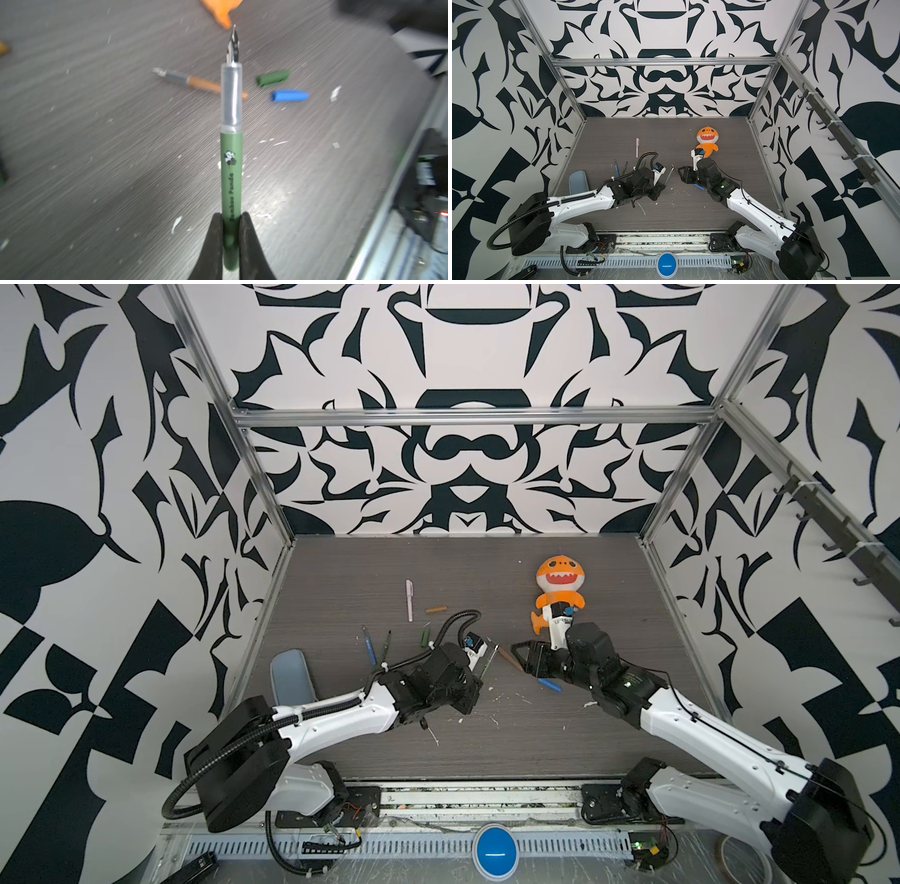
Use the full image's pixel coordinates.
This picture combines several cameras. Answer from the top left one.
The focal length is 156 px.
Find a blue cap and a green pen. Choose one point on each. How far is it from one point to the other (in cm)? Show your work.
Blue cap: pixel (290, 95), depth ≈ 23.3 cm
Green pen: pixel (231, 169), depth ≈ 7.9 cm
Gap in the image plane ≈ 11.3 cm
Depth gap = 23.3 − 7.9 = 15.4 cm
Total distance = √(gap in the image plane² + depth gap²) = √(11.3² + 15.4²) = 19.1 cm
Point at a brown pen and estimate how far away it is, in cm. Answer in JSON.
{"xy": [193, 81], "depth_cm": 20.0}
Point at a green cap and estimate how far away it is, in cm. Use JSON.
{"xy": [273, 77], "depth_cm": 23.5}
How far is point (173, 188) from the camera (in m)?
0.171
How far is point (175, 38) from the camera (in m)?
0.221
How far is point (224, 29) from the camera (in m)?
0.248
